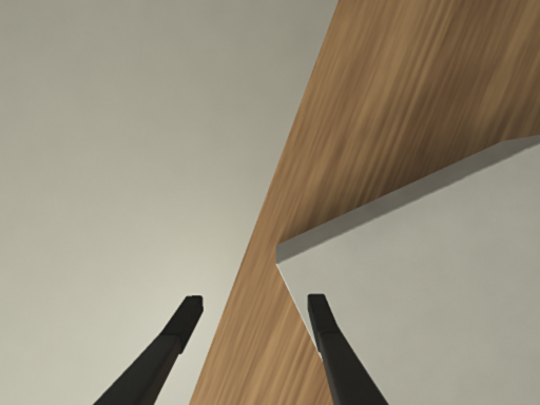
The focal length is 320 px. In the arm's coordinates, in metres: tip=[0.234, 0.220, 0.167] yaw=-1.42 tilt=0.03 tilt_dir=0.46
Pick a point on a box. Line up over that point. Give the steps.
Box: at (437, 281)
Where the gripper would land: (263, 254)
Gap right in the picture ≈ 0.111 m
Gap up in the picture ≈ -0.005 m
Picture right, in the arm's axes = (cos(yaw), sin(yaw)) = (cos(-1.42), sin(-1.42)) = (0.150, -0.989)
Picture up, in the arm's axes = (-sin(yaw), cos(yaw)) = (0.989, 0.150)
Move = gap right × picture right + gap up × picture up = 0.111 × (0.150, -0.989) + (-0.005) × (0.989, 0.150) = (0.012, -0.111) m
Goal = tip + move = (0.234, 0.220) + (0.012, -0.111) = (0.246, 0.109) m
Distance to move = √(0.012² + (-0.111)²) = 0.112 m
Lined up to begin with (within 0.02 m)? 0.112 ≥ 0.02, so no
